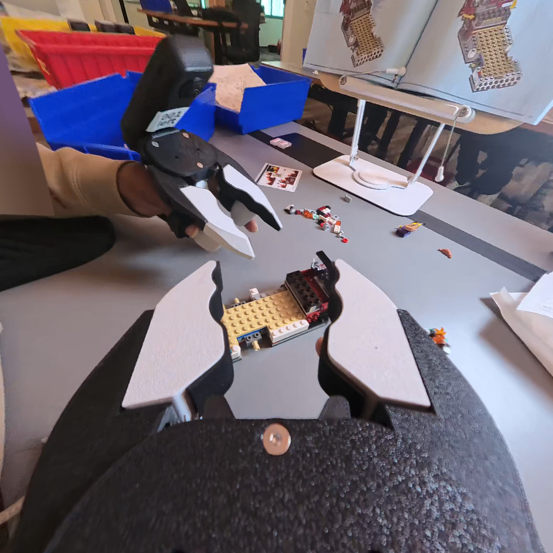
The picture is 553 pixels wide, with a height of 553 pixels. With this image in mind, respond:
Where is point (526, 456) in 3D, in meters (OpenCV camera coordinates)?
(0.211, 0.151, 0.195)

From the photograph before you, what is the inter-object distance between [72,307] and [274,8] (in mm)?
6686

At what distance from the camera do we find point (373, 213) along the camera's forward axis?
0.424 meters

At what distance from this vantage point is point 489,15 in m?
0.275

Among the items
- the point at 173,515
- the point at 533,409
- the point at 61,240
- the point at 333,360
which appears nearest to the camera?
the point at 173,515

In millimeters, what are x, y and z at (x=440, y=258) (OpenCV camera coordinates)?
(251, -27, 355)

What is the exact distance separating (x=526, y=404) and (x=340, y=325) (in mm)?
281

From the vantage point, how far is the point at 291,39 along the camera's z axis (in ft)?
13.188

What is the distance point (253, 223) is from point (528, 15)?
391mm

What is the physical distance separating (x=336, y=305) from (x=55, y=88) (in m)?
0.912

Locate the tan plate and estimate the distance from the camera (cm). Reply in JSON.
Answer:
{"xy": [263, 314], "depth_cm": 24.0}

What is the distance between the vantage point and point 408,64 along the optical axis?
0.338 metres

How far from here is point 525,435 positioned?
205 mm

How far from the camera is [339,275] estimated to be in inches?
4.38

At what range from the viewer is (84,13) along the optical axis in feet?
12.293

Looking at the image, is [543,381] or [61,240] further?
[61,240]

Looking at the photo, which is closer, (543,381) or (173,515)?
(173,515)

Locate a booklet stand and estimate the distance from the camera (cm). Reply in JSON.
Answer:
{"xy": [374, 185], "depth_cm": 47.7}

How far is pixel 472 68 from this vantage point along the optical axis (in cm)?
29.7
